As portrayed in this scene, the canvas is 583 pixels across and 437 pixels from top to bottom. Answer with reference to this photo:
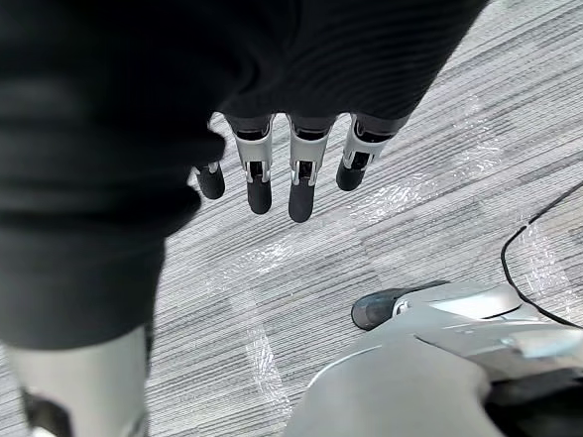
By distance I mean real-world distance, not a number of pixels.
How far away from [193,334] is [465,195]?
58.7 centimetres

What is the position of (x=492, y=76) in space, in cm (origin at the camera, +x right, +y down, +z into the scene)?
(35.6, -25.2, 55.1)

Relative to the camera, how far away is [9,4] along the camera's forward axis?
0.030 metres

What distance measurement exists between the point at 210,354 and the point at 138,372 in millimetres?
610

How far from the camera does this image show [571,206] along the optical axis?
1.649 ft

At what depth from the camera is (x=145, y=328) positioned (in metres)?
0.062

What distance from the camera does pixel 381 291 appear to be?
0.537 metres

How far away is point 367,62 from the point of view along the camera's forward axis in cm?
6.1

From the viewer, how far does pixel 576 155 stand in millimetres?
509

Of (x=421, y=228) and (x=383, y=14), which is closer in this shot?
(x=383, y=14)

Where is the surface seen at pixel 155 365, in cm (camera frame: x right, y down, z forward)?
(-29.5, 31.8, 63.2)

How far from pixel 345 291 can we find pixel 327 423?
1.522 ft

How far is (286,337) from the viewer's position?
574 mm

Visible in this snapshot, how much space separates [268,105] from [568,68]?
0.696 meters

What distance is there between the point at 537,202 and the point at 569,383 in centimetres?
53.5

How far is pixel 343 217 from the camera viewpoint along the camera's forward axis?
0.574m

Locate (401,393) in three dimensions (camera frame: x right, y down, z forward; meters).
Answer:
(0.038, 0.062, 0.106)

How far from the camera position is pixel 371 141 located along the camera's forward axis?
12.7 cm

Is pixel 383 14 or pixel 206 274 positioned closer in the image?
pixel 383 14

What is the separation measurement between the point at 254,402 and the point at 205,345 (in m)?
0.147
